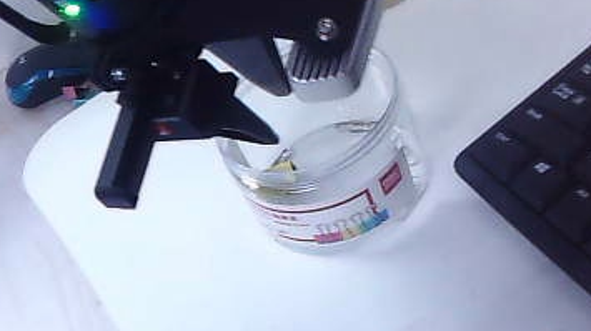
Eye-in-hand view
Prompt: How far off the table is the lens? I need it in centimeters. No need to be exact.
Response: 32 cm

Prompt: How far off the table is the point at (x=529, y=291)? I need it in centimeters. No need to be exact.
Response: 0 cm

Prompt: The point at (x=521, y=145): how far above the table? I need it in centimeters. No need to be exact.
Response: 2 cm

